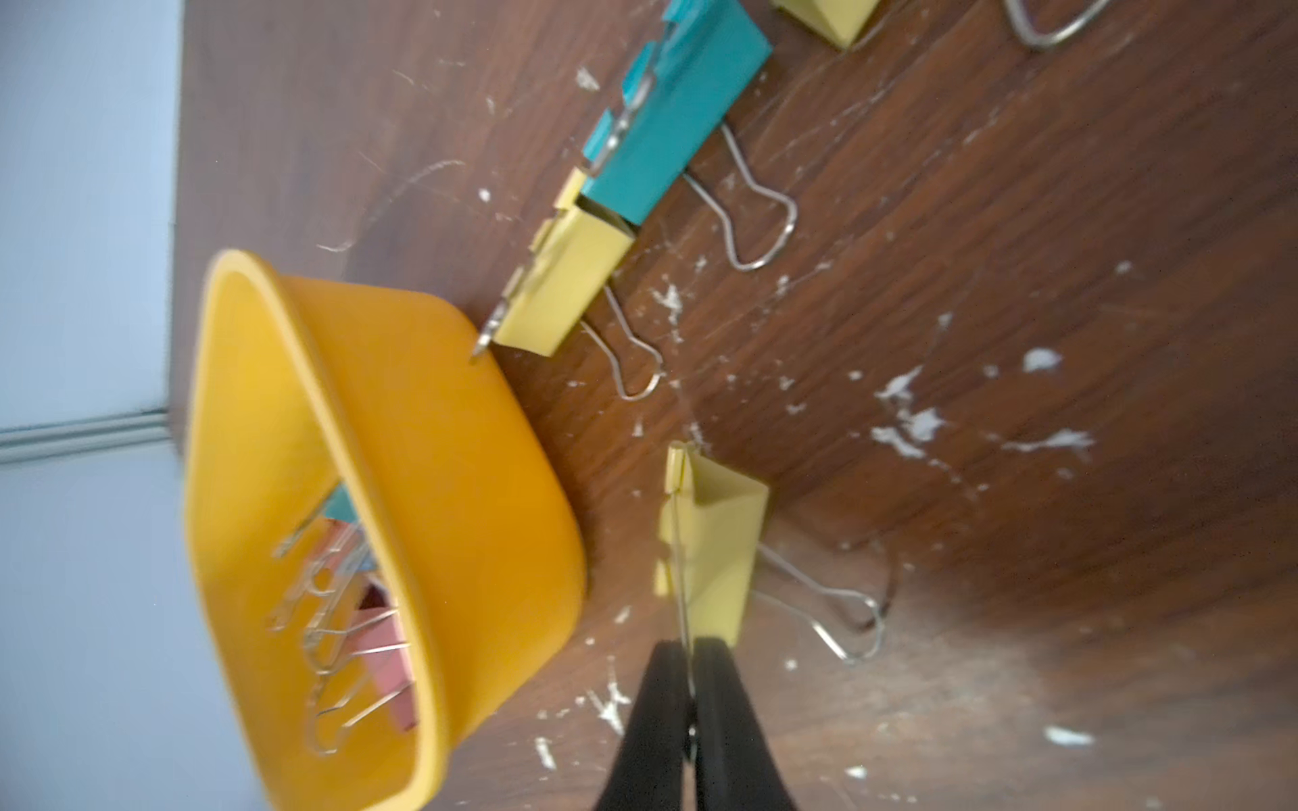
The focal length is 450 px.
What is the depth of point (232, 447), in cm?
22.3
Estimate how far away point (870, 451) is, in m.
0.11
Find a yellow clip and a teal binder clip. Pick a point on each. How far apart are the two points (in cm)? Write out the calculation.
Yellow clip: pixel (583, 240), depth ≈ 12.9 cm
Teal binder clip: pixel (691, 71), depth ≈ 10.4 cm
Difference across the image ≈ 4.0 cm
Depth difference = 12.9 − 10.4 = 2.5 cm
Distance = √(difference across the image² + depth difference²) = √(4.0² + 2.5²) = 4.7 cm
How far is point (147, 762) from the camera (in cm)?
48.6
